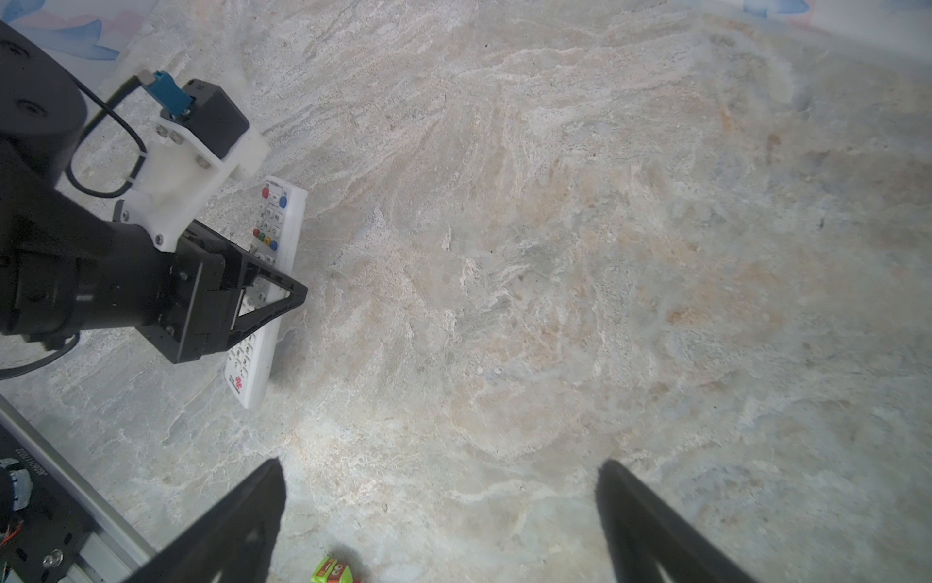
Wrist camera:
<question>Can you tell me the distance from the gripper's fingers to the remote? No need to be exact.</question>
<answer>9 in</answer>
